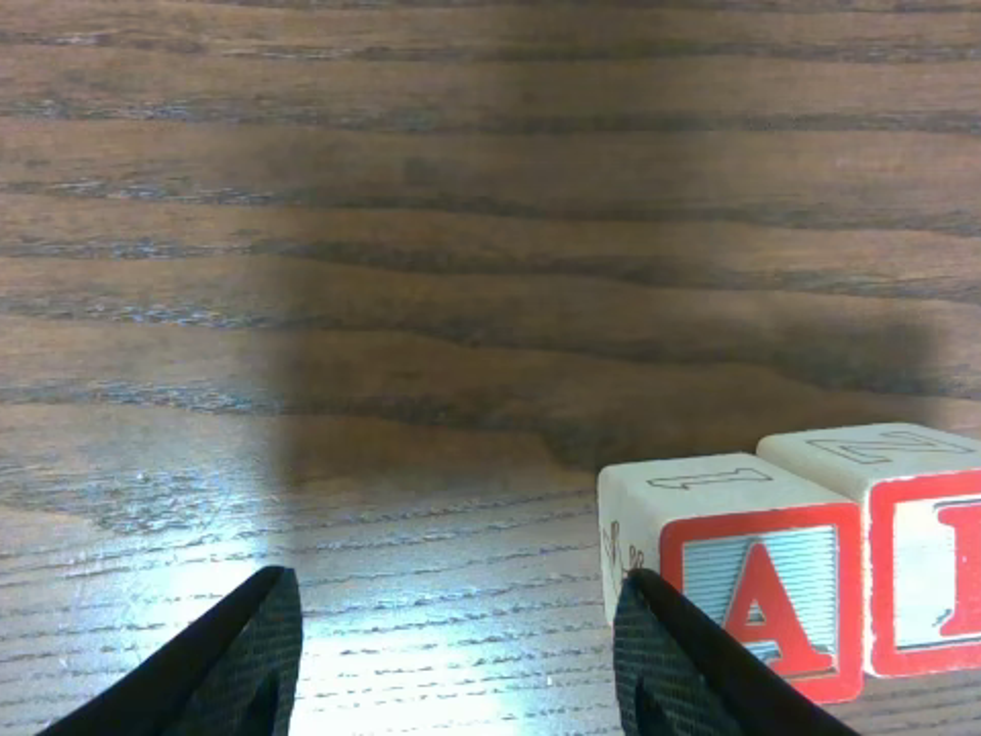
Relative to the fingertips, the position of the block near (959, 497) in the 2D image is higher.
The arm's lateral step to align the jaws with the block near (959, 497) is 0.073 metres right.
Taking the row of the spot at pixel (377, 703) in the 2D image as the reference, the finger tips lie above it.
